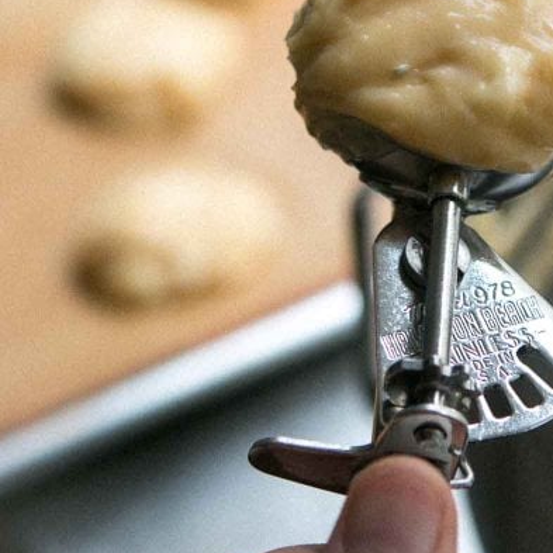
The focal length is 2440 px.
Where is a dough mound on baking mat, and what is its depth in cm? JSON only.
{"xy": [176, 235], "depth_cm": 67.6}
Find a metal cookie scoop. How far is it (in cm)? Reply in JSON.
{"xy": [473, 332], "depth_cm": 38.0}
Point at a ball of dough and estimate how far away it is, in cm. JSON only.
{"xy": [462, 40], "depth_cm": 39.7}
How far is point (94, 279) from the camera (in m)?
0.684
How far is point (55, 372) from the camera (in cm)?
64.4
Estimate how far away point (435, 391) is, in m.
0.354
